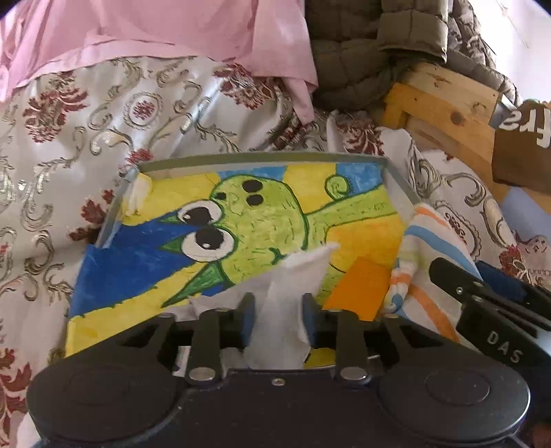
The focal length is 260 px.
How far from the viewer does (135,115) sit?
0.31 meters

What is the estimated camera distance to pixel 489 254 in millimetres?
205

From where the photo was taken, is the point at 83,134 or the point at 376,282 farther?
the point at 83,134

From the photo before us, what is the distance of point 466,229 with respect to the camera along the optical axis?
0.798 feet

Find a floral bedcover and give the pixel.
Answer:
(69, 145)

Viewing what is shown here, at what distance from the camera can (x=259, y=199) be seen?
0.30 meters

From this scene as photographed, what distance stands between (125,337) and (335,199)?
28.0cm

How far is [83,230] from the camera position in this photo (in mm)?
240

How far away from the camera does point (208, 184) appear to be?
307 millimetres

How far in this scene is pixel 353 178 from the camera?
330mm

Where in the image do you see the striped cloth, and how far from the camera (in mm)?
(425, 241), 192 mm

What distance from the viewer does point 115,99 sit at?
0.31 m

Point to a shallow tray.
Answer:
(262, 159)

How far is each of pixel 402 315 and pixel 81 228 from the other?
1.112 ft

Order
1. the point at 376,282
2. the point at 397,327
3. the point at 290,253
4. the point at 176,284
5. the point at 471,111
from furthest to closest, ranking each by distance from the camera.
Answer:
the point at 471,111, the point at 290,253, the point at 176,284, the point at 376,282, the point at 397,327

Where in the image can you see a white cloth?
[293, 276]

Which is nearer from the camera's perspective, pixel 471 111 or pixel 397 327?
pixel 397 327

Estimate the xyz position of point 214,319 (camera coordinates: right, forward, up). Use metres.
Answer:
(-0.024, 0.089, -0.030)

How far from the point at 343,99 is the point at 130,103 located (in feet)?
1.35

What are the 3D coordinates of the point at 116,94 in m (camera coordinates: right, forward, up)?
(-0.266, 0.311, 0.236)

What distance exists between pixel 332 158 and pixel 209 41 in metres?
0.56
